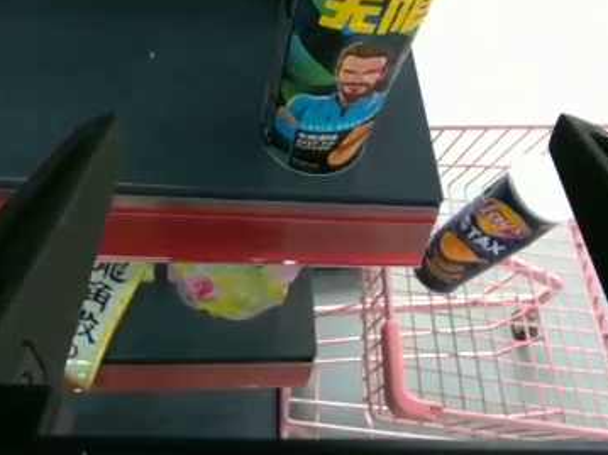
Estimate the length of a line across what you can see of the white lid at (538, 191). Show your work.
Actual size ≈ 6.1 cm
Edges: (525, 155), (550, 220)
Size in the image = √((550 - 525)² + (220 - 155)²) = 70 px
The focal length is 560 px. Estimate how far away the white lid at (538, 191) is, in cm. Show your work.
Depth = focal length · actual size / size in the image = 560 · 6.1 / 70 = 48.8 cm
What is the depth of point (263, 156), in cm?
32.8
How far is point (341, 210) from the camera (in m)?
0.319
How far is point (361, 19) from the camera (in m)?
0.219
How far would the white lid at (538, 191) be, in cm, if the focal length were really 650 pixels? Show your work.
Depth = focal length · actual size / size in the image = 650 · 6.1 / 70 = 56.6 cm
